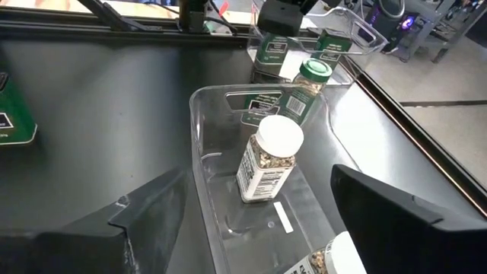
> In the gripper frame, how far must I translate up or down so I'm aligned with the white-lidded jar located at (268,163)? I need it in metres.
Down by 0.055 m.
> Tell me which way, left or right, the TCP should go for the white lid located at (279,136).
Right.
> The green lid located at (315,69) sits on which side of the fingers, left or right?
Right.
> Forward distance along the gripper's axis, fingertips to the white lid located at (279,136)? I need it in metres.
0.126 m.
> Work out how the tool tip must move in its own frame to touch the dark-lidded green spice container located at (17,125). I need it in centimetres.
Left by 26.5 cm, then down by 3.0 cm, then forward by 16.6 cm.
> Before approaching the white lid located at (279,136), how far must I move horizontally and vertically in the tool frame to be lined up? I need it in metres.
Right by 0.024 m, then down by 0.028 m.
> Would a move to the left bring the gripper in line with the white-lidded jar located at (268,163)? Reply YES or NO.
NO.
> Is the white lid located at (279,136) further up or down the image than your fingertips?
Up.
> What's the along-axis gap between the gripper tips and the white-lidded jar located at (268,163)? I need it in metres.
0.122 m.
